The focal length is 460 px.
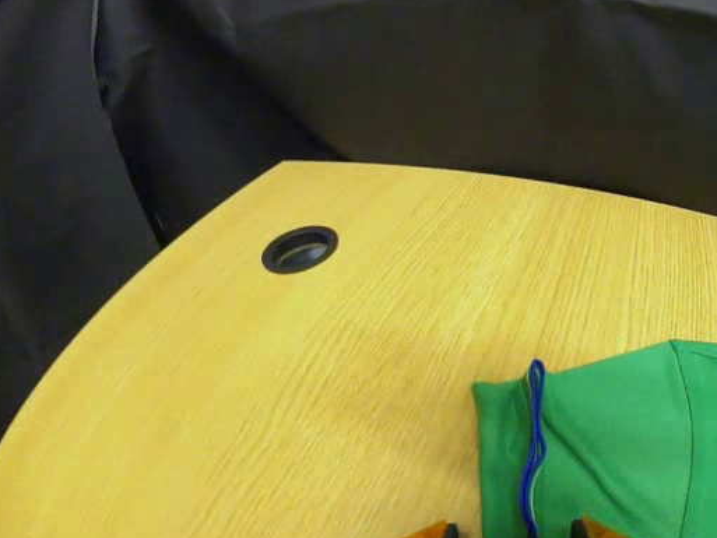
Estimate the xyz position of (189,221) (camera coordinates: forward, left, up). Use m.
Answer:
(0.558, 0.226, 0.077)

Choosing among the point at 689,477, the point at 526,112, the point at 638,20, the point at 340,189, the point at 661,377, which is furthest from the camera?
the point at 340,189

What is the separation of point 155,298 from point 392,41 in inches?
10.64

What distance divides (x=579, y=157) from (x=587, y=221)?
6.6 centimetres

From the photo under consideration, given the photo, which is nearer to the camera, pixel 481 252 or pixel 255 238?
pixel 481 252

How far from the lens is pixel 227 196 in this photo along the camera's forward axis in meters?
0.523

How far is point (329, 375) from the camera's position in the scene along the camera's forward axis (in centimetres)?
21.2

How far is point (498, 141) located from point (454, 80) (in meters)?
0.067

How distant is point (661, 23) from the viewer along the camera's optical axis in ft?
0.666

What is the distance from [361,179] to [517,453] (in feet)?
0.955

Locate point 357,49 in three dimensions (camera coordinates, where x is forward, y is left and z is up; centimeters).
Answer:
(33.1, 1.9, 20.3)

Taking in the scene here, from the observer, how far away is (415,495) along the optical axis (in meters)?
0.150

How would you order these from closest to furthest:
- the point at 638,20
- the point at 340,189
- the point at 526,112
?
the point at 638,20, the point at 526,112, the point at 340,189

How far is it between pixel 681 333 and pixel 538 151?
19.8 cm

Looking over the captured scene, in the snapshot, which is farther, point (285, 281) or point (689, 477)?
point (285, 281)

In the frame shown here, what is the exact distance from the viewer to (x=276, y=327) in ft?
0.817

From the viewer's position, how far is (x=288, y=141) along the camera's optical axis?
439 millimetres

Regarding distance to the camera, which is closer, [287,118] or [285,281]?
[285,281]

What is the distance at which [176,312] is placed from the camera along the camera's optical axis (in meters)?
0.285

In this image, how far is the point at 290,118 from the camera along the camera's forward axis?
0.415m

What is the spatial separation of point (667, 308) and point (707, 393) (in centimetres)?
6.7

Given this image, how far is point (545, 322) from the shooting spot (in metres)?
0.210

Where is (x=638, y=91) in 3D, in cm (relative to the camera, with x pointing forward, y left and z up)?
(24.3, -17.2, 15.0)
